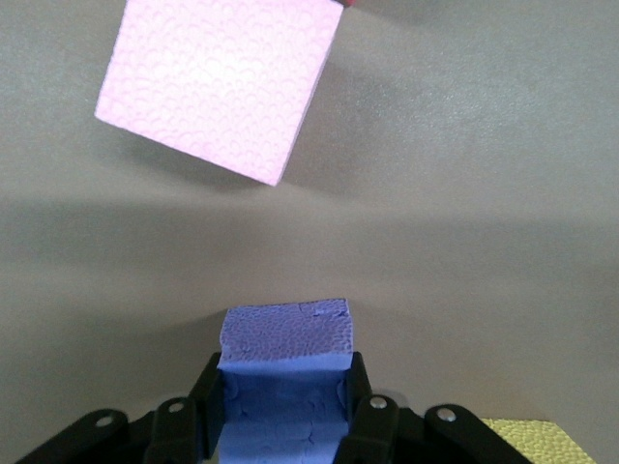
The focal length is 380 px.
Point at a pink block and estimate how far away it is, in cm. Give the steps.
Position in the image: (221, 81)
Edges: (120, 27), (312, 96)
Size in pixels = √((312 − 120)² + (96 − 27)²) = 204 px
True size ≈ 5.8 cm
Depth = focal length × true size / size in pixels = 380 × 5.8 / 204 = 10.8 cm
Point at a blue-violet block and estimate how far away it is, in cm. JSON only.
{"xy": [282, 371], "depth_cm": 13.5}
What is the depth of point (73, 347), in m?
0.191
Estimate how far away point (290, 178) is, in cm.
18.0
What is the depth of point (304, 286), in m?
0.191
